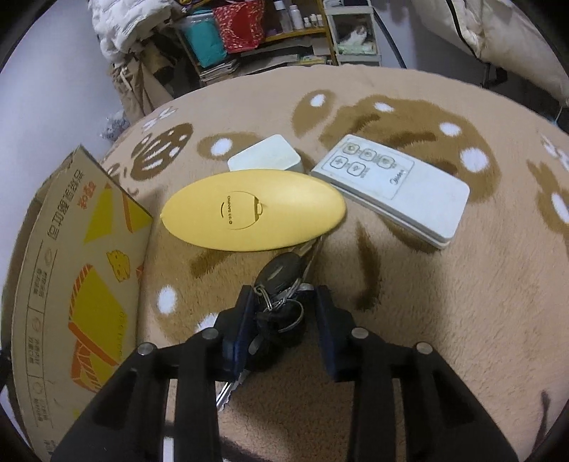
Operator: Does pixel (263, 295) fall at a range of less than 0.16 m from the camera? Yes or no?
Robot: yes
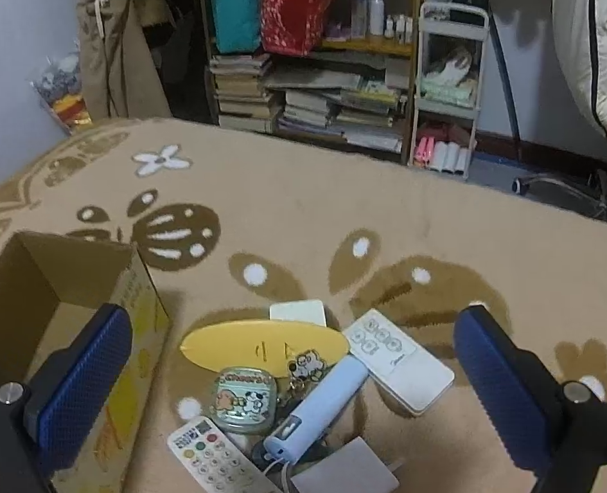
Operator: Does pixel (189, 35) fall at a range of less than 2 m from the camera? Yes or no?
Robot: yes
